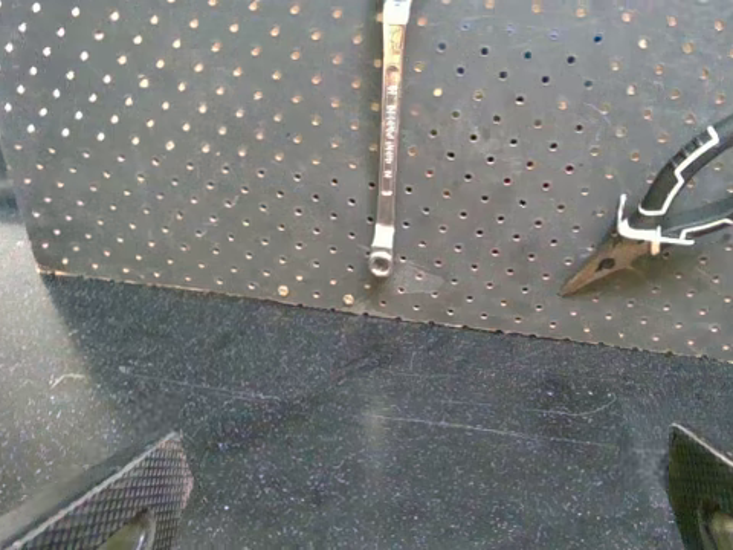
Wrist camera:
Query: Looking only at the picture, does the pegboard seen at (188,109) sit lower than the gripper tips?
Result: No.
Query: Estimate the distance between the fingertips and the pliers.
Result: Approximately 10.1 in.
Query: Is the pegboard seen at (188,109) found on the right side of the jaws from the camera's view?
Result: No.
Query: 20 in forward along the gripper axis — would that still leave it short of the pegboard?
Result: No.
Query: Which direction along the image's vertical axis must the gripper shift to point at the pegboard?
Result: Up.
